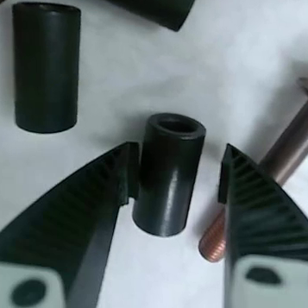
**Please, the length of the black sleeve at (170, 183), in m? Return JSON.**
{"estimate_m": 0.038}

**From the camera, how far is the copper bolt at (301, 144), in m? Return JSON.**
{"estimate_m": 0.114}

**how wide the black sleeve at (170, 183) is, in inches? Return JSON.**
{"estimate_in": 0.7}

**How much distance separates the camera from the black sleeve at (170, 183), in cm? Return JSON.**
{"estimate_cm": 11.5}

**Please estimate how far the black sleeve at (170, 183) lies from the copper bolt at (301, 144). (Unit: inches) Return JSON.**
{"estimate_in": 1.6}

